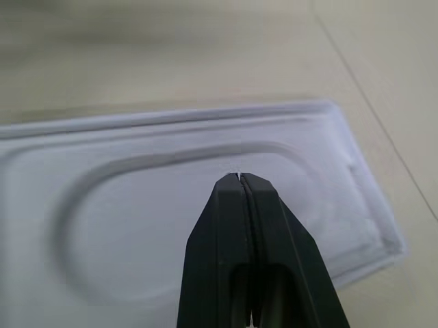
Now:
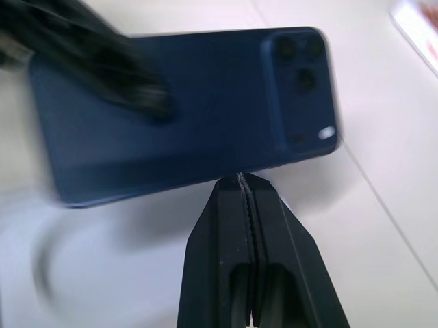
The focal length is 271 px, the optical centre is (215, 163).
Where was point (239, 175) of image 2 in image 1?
on the gripper
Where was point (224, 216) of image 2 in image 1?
on the gripper
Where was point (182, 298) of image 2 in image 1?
on the gripper
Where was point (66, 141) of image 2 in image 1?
out of view
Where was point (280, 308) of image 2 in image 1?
on the gripper
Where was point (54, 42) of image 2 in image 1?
out of view
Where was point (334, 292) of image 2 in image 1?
on the gripper
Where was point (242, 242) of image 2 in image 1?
on the gripper
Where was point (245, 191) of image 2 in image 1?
on the gripper
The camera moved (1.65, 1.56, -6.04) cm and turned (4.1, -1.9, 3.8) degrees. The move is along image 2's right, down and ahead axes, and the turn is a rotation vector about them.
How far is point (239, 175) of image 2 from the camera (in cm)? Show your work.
Match in image 1: it moves with the camera, so can't triangulate
Depth ≈ 8.8 cm
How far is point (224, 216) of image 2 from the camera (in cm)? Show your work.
Match in image 1: it moves with the camera, so can't triangulate
Depth ≈ 6.7 cm
